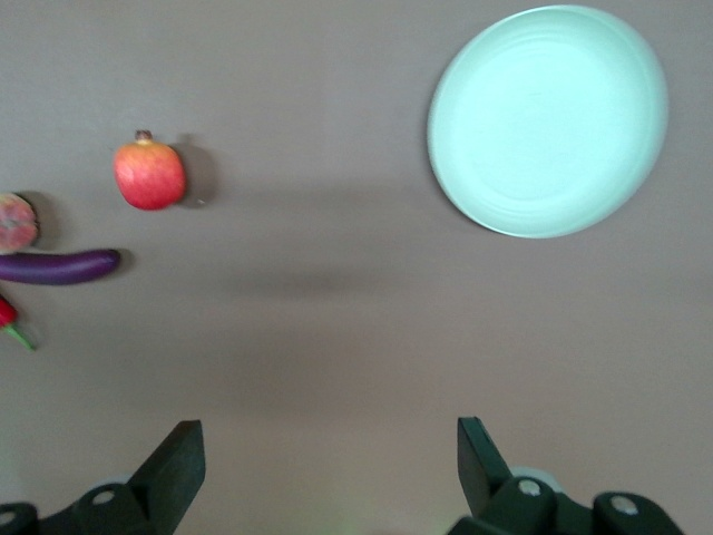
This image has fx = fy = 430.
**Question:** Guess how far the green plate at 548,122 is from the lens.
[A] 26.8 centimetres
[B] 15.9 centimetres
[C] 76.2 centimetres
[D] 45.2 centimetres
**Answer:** [D] 45.2 centimetres

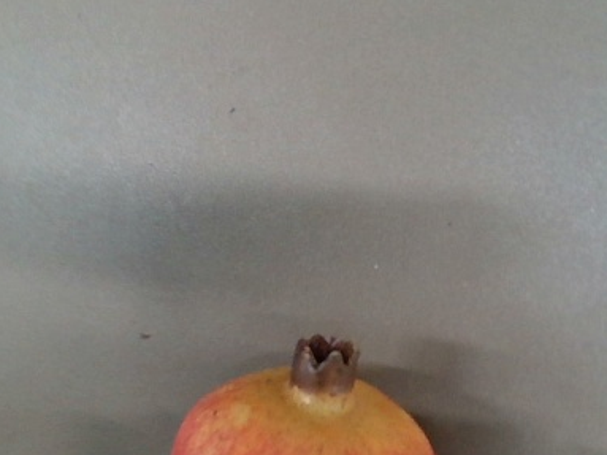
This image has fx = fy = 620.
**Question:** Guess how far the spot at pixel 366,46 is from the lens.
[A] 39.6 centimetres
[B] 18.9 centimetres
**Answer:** [B] 18.9 centimetres

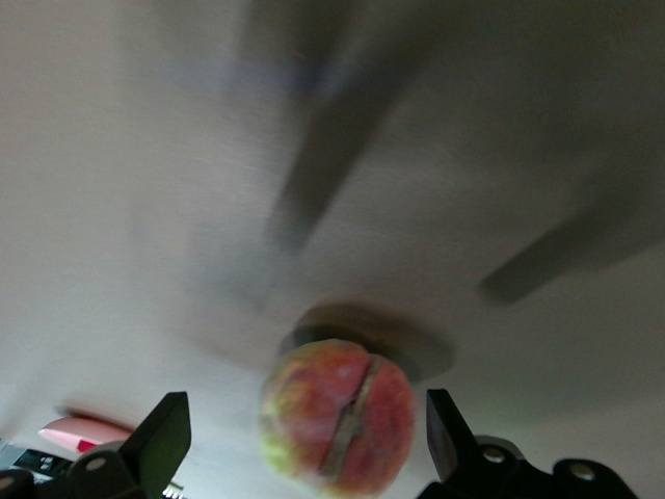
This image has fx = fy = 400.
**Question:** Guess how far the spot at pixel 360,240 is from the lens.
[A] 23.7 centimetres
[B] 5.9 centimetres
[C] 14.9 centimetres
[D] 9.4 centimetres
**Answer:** [C] 14.9 centimetres

